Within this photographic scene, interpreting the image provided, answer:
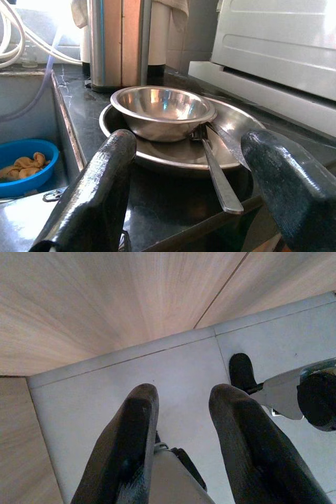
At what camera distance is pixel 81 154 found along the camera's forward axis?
0.206m

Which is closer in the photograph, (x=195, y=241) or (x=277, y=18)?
(x=195, y=241)

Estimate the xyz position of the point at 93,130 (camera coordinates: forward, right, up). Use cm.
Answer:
(24.5, -8.6, -0.9)

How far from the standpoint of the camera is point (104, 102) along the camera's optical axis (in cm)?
33.0

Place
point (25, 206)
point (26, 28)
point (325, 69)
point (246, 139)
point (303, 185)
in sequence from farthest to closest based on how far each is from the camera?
point (26, 28), point (325, 69), point (25, 206), point (246, 139), point (303, 185)

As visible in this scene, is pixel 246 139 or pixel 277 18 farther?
pixel 277 18

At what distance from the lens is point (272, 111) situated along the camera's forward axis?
384 mm

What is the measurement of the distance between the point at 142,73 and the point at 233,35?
256mm

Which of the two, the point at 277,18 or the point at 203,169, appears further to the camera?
the point at 277,18

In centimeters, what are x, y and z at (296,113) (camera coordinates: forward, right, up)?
(39.1, 24.3, 1.7)

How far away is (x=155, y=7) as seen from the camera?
17.35 inches

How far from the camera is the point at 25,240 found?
12.0 centimetres

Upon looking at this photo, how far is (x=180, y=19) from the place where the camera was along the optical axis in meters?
0.489

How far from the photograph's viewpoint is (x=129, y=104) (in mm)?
253

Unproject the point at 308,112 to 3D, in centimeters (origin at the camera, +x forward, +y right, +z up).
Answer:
(37.2, 25.3, 1.9)

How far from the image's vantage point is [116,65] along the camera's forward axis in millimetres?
364

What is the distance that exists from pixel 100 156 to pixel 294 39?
432 mm

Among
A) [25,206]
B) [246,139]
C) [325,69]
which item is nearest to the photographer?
[246,139]

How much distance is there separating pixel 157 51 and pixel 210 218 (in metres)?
0.414

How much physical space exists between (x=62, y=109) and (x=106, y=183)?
28.0 centimetres

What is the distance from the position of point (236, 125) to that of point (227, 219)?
0.127 meters

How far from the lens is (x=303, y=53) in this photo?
0.369 m

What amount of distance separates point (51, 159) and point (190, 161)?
16.20 inches
